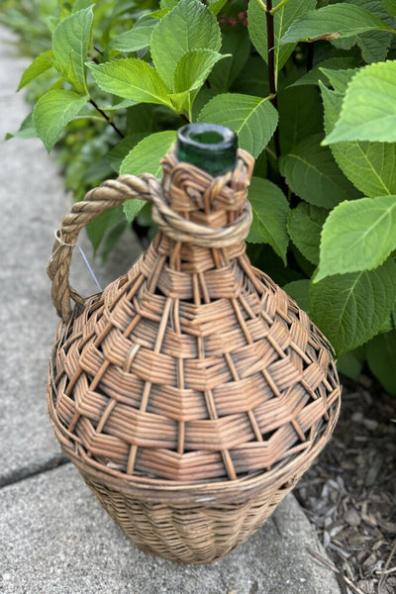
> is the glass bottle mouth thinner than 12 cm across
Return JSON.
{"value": true}
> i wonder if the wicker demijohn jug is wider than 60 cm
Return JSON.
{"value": false}
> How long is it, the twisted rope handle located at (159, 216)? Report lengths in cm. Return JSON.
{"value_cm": 18.7}
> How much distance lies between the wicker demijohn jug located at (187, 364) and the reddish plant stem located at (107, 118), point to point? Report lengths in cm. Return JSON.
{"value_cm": 42.9}
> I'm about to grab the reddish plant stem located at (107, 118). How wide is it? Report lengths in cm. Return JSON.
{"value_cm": 0.4}
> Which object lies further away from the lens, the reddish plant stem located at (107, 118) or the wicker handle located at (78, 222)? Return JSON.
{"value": "reddish plant stem"}
